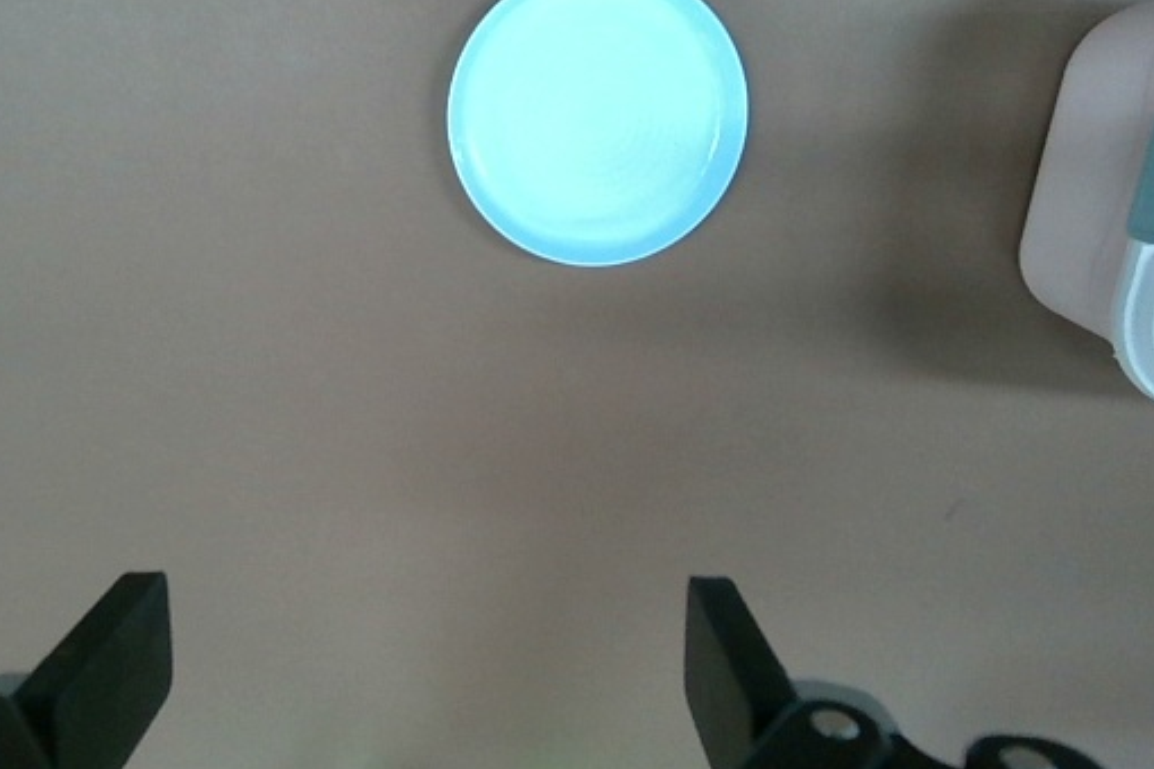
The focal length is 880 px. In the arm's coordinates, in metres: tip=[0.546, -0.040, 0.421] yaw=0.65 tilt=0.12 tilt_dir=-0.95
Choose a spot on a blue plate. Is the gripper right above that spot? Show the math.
Blue plate: pixel (598, 87)
Spot straight below the gripper: (469, 253)
Offset right in the image: about 0.084 m
Offset up in the image: about 0.107 m
Image right, in the arm's axes = (cos(yaw), sin(yaw)) = (cos(0.65), sin(0.65)) = (0.796, 0.605)
Image up, in the arm's axes = (-sin(yaw), cos(yaw)) = (-0.605, 0.796)
Move = offset right * image right + offset up * image up = 0.084 * (0.796, 0.605) + 0.107 * (-0.605, 0.796) = (0.002, 0.136) m
Target = tip + move = (0.546, -0.040) + (0.002, 0.136) = (0.548, 0.096) m
Distance to move = sqrt(0.002^2 + 0.136^2) = 0.136 m
Lined up (within 0.02 m)? 0.136 >= 0.02, so no
